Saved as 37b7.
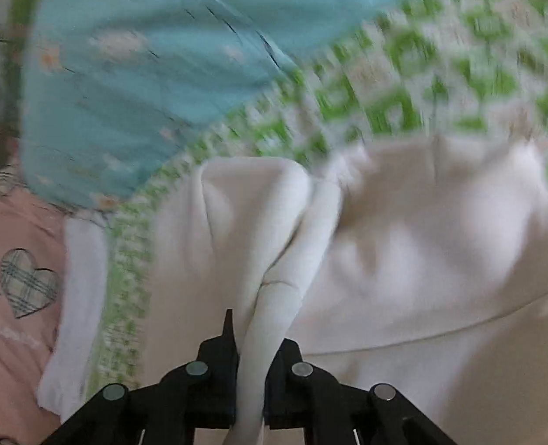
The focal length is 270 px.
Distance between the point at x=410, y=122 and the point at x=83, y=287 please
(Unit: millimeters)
795
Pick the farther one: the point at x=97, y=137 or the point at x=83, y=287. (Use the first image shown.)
point at x=83, y=287
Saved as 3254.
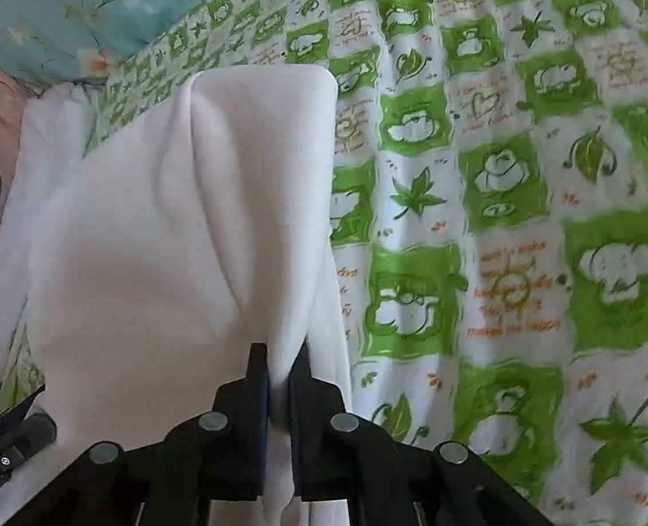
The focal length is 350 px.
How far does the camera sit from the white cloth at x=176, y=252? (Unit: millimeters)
135
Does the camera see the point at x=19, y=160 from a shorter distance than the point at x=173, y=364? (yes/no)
No.
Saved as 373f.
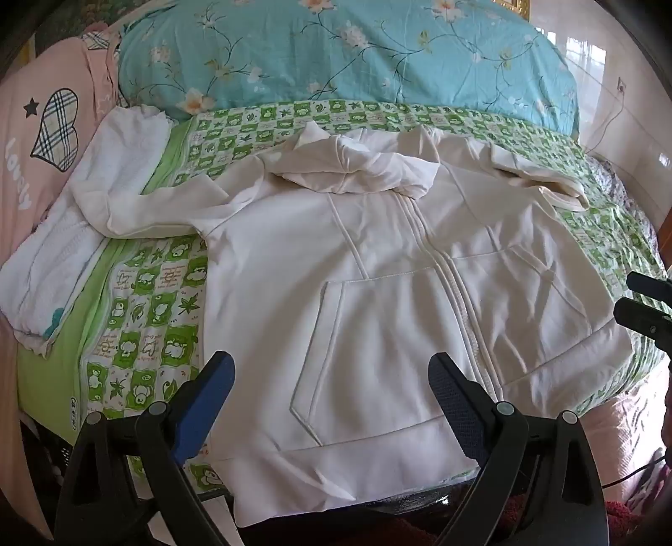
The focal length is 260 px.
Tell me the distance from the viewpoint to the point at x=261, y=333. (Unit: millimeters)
235
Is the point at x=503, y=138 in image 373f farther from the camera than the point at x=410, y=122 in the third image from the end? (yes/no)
Yes.
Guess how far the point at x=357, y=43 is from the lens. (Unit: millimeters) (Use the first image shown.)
204
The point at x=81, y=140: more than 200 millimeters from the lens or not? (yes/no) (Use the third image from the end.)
Yes.
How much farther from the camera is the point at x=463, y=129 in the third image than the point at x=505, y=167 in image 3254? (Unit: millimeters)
345
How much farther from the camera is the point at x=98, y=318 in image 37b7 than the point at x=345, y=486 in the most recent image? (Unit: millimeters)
360
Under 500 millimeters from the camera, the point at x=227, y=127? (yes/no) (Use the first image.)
Yes.
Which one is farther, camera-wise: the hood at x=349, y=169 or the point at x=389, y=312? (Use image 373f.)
hood at x=349, y=169
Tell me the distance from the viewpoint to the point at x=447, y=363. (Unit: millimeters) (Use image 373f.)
96
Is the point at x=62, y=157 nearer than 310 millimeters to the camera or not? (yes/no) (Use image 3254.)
No.
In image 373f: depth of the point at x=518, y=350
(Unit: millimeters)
207
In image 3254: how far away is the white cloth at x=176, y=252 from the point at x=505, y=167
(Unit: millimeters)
142
